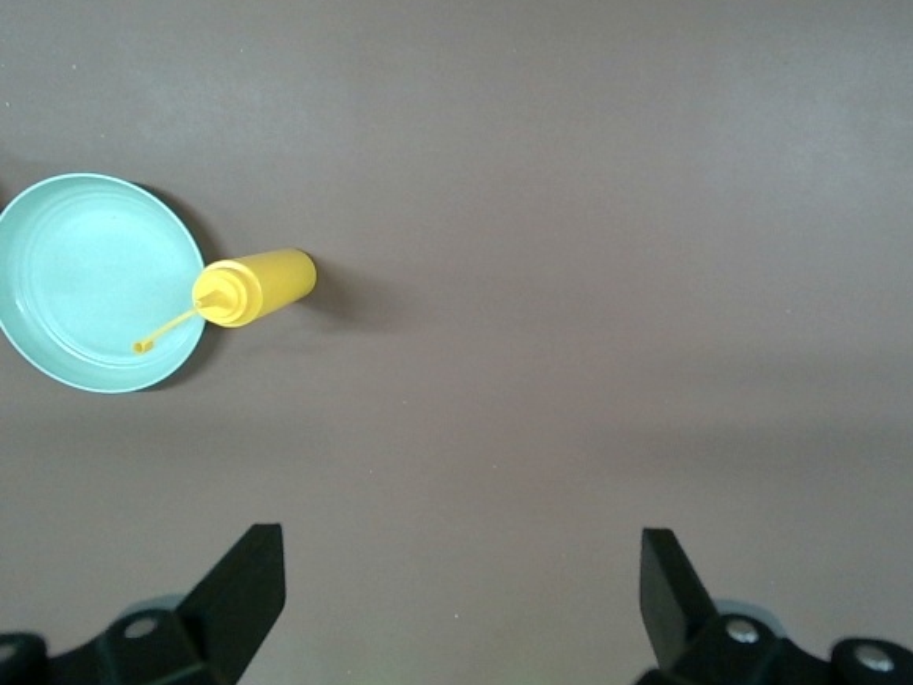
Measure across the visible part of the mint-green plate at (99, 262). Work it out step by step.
Actual size ≈ 19.6 cm
Opposite edges: (102, 175), (102, 391)
Apparent size = 391 − 175 = 216 px
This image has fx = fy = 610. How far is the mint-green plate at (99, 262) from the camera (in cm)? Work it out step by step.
Distance = focal length × actual size ÷ apparent size = 610 × 19.6 ÷ 216 = 55.4 cm
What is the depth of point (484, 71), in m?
0.527
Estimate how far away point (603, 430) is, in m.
0.586
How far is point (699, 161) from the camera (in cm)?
53.9
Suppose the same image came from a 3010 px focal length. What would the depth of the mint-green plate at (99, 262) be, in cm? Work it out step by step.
Distance = focal length × actual size ÷ apparent size = 3010 × 19.6 ÷ 216 = 273.1 cm
